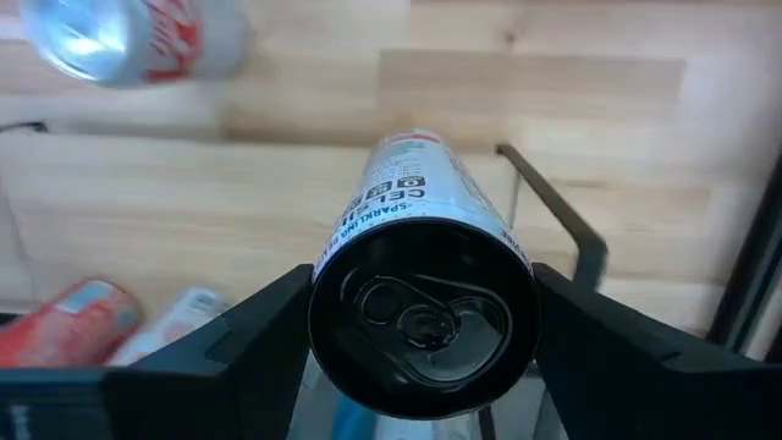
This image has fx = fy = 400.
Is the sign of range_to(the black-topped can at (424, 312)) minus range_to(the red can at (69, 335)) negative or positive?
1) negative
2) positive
1)
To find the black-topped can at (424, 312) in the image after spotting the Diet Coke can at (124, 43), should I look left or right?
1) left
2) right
2)
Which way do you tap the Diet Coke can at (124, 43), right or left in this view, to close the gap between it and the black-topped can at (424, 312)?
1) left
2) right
2)
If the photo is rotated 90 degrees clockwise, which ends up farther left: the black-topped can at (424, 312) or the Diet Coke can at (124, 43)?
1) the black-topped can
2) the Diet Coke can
1)
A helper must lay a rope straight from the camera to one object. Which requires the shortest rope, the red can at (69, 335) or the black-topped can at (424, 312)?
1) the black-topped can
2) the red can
1)
